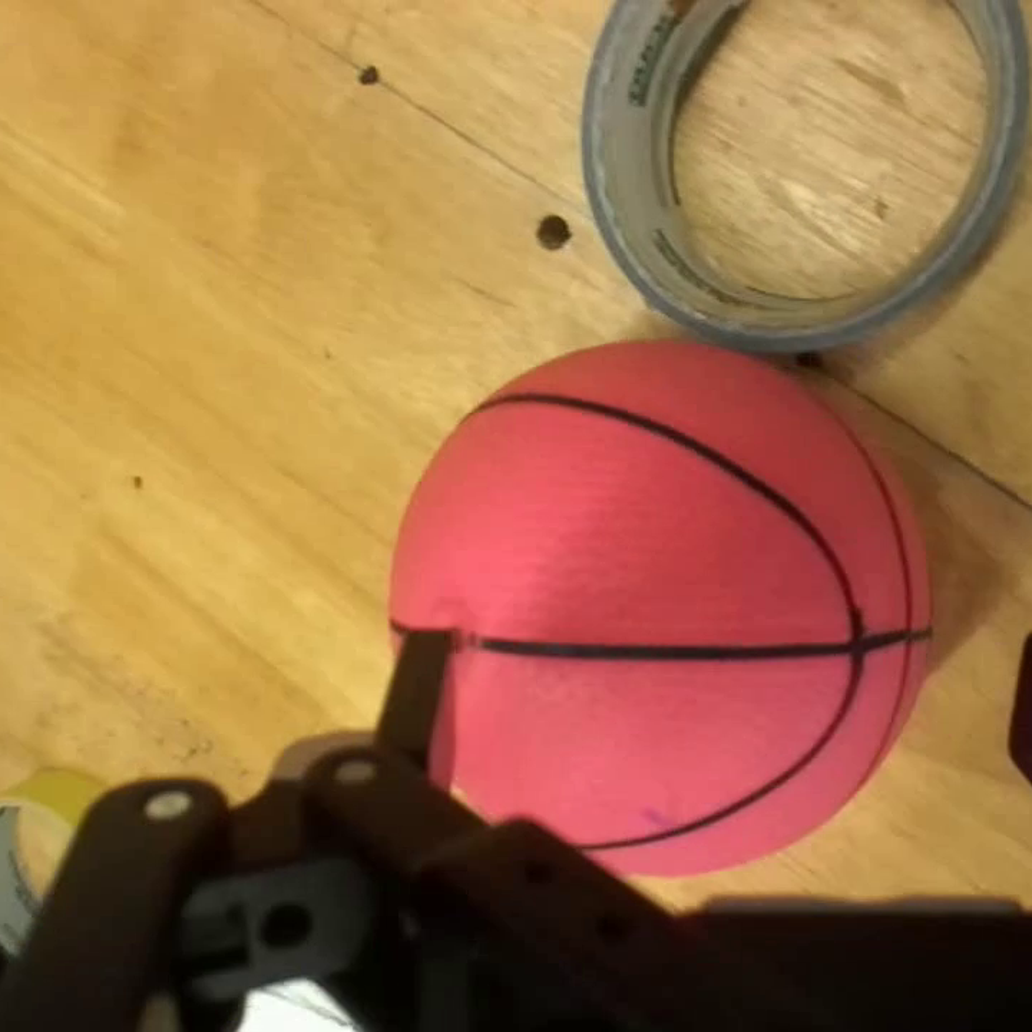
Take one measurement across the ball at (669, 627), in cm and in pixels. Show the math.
Real size ≈ 10.5 cm
Opposite edges: (591, 350), (736, 863)
Size in pixels = sqrt((736 - 591)^2 + (863 - 350)^2) = 533 px
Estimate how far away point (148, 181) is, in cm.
33.7
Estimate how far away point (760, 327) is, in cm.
22.7
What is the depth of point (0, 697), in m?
0.431
